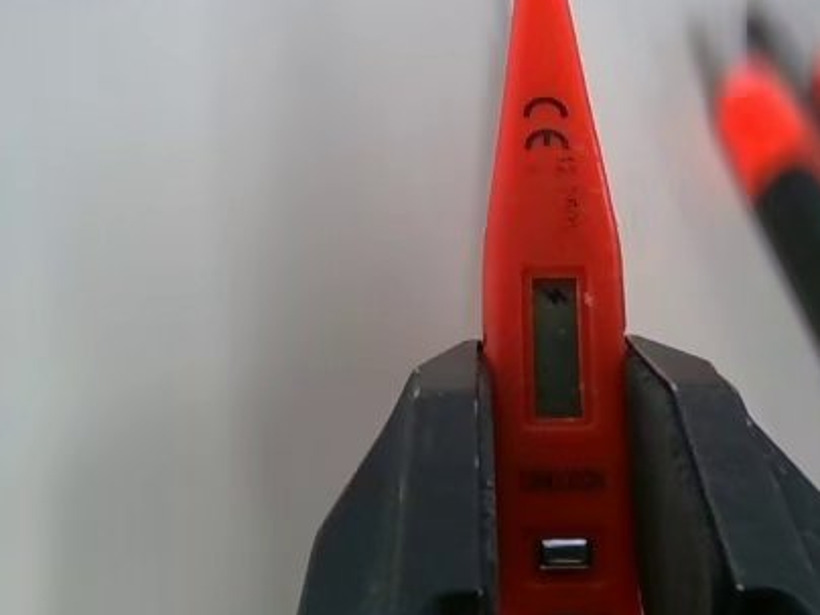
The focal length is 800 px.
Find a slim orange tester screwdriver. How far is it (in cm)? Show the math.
Pixel: (538, 242)
Edges: (482, 314), (624, 309)
Size in pixels = sqrt((624 - 482)**2 + (314 - 309)**2) = 142 px
Actual size ~ 1.6 cm
Depth = focal length * actual size / size in pixels = 800 * 1.6 / 142 = 9.0 cm
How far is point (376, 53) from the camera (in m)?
0.142
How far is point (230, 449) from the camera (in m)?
0.110
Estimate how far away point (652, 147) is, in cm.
13.9
